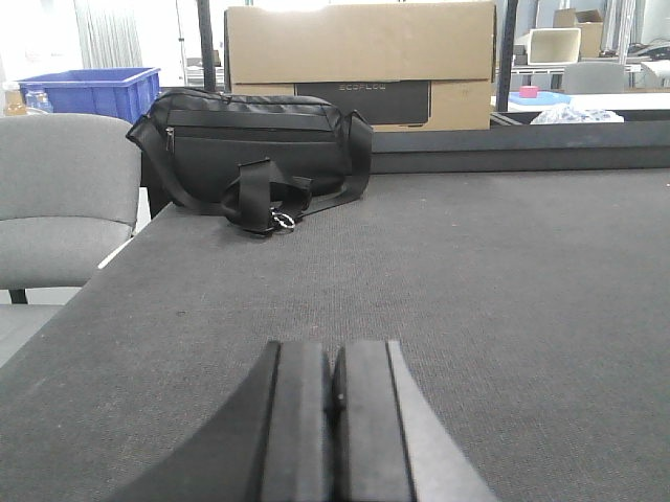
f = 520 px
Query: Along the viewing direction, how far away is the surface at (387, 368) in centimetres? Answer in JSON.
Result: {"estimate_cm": 9.6}
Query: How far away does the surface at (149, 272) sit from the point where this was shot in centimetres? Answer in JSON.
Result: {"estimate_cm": 55.5}
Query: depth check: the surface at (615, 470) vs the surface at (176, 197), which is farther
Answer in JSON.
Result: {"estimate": "surface at (176, 197)"}
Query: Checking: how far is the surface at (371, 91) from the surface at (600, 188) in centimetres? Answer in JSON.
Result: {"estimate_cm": 39.3}
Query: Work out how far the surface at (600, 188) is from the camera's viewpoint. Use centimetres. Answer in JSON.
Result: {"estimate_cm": 79.6}
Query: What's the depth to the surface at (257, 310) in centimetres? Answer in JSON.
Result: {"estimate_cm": 46.7}
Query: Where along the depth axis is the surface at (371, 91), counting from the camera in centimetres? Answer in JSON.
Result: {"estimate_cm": 88.4}
